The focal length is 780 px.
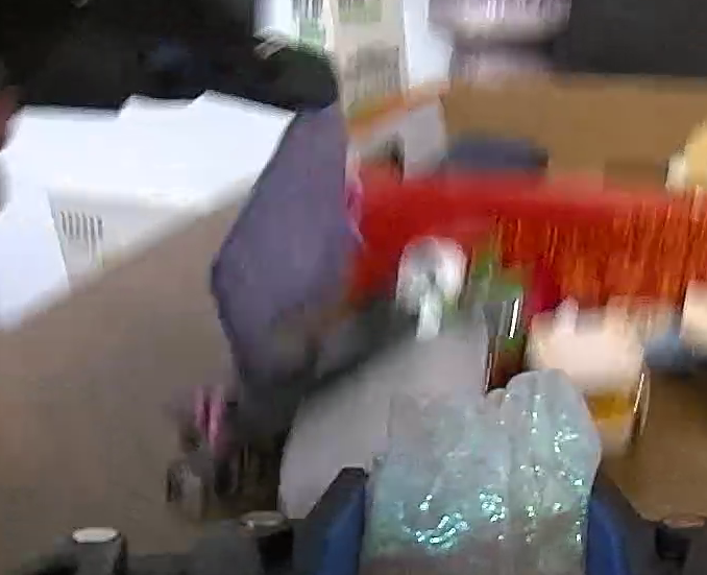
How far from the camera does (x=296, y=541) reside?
10.4 centimetres

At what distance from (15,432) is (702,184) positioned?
41.5 cm

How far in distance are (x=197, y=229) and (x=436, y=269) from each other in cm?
25.4

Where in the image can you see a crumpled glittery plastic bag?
(482, 480)

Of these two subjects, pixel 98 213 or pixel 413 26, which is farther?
pixel 98 213

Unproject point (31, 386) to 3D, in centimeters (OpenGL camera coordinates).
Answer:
(-17.1, -5.1, -38.3)

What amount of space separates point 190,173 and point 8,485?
2.725ft

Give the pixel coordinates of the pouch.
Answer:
(288, 250)

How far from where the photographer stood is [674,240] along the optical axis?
0.323 m

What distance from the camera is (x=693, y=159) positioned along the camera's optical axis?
1.494 feet

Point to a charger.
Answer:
(596, 376)

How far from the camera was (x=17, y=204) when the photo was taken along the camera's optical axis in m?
1.402

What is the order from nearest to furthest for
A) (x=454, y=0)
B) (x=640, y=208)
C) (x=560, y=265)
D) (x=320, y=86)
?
(x=320, y=86)
(x=640, y=208)
(x=560, y=265)
(x=454, y=0)

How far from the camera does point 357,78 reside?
63.4cm

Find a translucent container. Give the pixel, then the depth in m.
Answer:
[356,417], 0.250 m

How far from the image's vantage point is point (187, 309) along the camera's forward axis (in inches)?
17.33

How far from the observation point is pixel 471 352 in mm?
281

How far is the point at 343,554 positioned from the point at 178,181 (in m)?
1.058

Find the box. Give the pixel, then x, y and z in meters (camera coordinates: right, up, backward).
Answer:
(638, 250), at (0.128, 0.017, -0.334)

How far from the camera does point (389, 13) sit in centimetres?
62.9

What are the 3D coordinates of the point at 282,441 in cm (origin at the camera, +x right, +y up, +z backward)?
(-2.6, -5.4, -26.8)

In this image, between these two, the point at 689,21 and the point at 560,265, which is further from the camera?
the point at 689,21
